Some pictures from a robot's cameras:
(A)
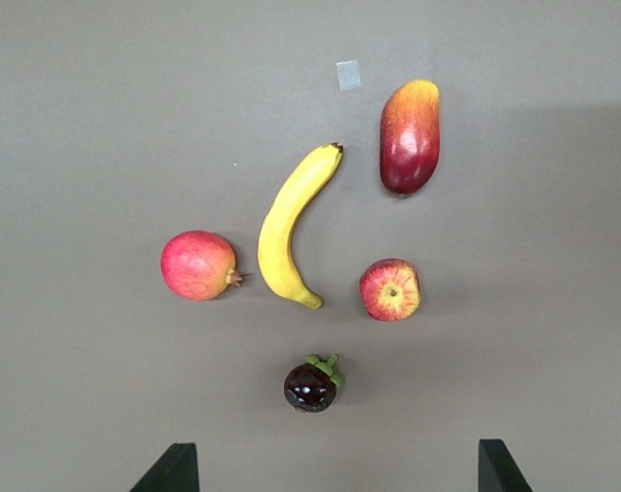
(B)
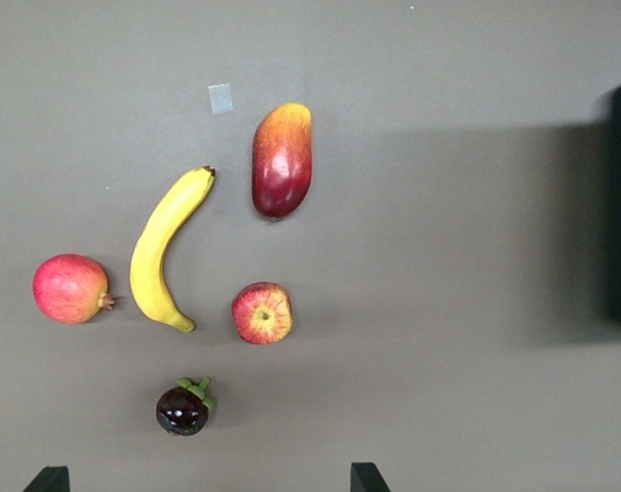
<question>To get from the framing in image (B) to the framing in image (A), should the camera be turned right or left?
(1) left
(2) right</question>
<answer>(1)</answer>
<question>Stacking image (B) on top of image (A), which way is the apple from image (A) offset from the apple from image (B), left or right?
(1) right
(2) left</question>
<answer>(1)</answer>
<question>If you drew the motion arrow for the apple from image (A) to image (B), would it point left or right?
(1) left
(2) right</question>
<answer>(1)</answer>
